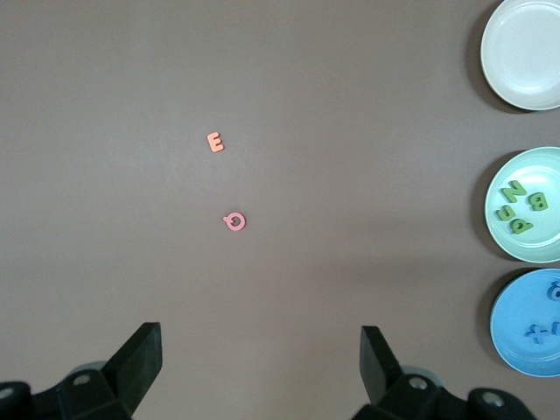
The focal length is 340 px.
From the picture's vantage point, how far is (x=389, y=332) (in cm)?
62.2

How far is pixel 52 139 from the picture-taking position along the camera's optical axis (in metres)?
0.605

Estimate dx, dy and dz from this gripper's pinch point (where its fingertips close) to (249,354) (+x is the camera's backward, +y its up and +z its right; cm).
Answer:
(-46.9, -20.2, -5.1)

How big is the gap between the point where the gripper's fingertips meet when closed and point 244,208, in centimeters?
45.2

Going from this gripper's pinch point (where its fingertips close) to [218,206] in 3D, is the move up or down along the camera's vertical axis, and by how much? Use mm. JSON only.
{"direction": "up", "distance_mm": 76}

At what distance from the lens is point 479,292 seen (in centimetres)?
61.1

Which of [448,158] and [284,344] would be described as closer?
[448,158]

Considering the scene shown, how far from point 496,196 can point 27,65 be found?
85.5 cm

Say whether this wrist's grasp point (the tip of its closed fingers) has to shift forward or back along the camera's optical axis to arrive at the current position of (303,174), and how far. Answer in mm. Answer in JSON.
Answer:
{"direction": "forward", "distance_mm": 435}

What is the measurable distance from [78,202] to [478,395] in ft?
2.218

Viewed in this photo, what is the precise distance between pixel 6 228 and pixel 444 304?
819mm

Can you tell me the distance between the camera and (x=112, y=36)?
0.585 meters

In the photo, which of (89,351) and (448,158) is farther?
(89,351)

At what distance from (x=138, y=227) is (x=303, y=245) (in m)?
0.301

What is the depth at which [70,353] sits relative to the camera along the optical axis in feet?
2.106

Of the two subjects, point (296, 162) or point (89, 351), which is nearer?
point (296, 162)

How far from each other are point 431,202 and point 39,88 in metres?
0.724

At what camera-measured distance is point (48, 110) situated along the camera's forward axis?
60.0cm

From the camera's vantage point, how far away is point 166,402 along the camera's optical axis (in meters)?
0.647

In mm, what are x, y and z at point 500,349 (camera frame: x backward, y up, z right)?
(-597, -241, 386)

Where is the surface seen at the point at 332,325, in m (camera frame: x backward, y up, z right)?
(-0.624, -0.205, 0.092)

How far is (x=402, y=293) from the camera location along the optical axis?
0.615 meters

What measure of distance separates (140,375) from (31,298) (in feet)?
2.176

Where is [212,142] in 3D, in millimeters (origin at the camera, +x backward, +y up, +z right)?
(-592, 125, -123)

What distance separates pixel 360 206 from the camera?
1.975 ft
